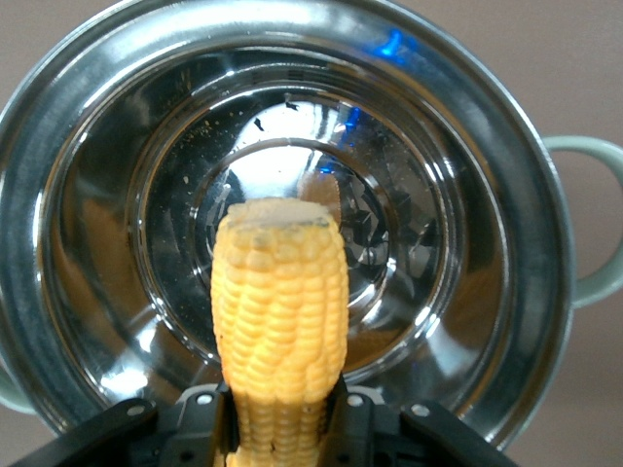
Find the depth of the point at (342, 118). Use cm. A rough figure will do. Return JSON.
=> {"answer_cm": 22}
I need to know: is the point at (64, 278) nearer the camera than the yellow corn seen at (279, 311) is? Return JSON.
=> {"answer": false}
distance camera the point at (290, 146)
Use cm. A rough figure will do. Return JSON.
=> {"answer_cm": 23}
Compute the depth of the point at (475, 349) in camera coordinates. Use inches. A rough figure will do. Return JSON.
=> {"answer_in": 7}
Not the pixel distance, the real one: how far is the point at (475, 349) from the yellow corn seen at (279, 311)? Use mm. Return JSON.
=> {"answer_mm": 114}
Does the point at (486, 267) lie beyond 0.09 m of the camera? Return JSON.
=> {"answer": true}
